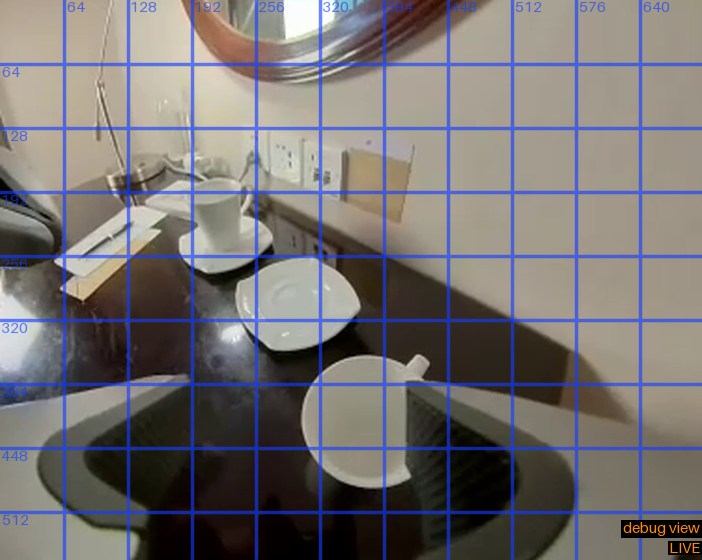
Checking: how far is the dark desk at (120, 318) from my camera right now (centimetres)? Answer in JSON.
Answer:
{"value_cm": 29.4}
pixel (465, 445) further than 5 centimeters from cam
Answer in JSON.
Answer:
{"value": true}
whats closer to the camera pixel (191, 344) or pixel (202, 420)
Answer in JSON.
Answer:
{"value": "pixel (202, 420)"}
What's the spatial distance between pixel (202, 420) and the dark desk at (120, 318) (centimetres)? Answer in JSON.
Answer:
{"value_cm": 19.0}
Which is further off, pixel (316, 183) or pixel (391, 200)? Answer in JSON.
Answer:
{"value": "pixel (316, 183)"}
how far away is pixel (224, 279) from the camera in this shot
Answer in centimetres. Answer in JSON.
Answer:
{"value_cm": 37.0}
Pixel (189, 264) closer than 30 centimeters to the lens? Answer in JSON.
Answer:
{"value": false}
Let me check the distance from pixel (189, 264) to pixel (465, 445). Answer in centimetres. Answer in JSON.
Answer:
{"value_cm": 41.0}
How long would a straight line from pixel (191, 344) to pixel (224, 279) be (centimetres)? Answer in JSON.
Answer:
{"value_cm": 11.1}
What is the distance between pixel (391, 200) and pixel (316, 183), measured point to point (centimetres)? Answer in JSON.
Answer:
{"value_cm": 14.6}
